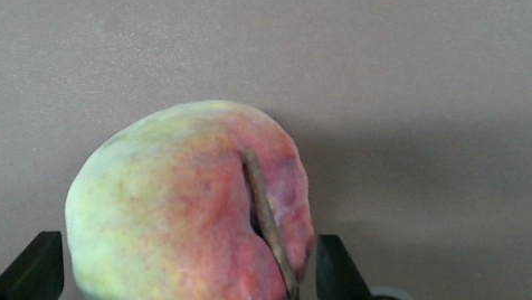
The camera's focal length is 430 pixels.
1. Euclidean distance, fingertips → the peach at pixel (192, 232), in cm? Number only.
6.3
